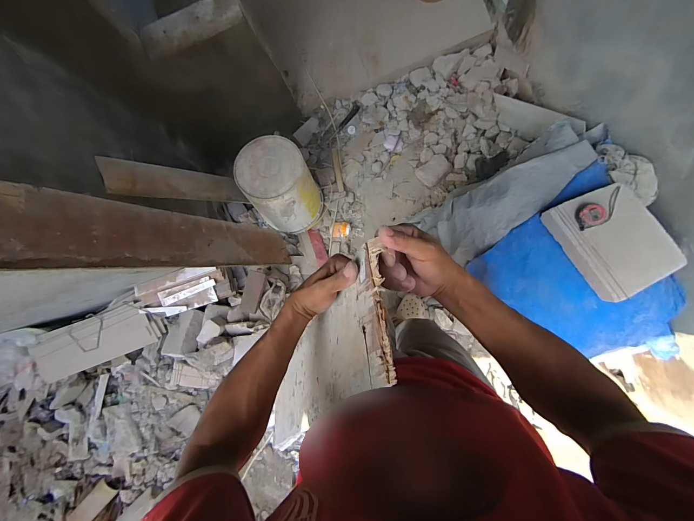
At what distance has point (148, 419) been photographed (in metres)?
1.493

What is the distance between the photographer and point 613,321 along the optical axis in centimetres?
94.8

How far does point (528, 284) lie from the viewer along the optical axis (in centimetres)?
97.7

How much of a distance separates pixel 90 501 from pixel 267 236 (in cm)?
162.7

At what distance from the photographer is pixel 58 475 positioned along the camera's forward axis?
61.82 inches

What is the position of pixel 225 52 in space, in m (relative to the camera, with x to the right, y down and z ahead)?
(-0.441, -0.754, 1.103)

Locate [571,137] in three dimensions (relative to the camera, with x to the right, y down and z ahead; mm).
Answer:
(718, -394, 977)

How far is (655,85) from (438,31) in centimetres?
104.0

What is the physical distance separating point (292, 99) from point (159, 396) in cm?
161.1

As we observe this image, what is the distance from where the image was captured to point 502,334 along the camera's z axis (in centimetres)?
37.7

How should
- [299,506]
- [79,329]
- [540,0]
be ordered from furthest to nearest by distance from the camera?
[79,329] > [540,0] > [299,506]

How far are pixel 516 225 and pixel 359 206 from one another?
770 millimetres

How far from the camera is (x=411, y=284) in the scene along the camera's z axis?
0.370 metres

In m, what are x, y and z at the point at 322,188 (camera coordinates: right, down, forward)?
(-0.127, -0.369, 1.571)

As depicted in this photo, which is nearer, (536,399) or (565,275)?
(536,399)

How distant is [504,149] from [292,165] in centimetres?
97.4

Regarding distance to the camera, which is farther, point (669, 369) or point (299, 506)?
point (669, 369)

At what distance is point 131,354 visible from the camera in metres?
1.589

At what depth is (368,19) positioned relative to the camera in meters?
1.571

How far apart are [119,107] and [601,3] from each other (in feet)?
5.121

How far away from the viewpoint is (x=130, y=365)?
1.526 metres

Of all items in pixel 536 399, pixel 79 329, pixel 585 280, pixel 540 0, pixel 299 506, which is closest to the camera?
pixel 299 506

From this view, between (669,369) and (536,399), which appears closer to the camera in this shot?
(536,399)
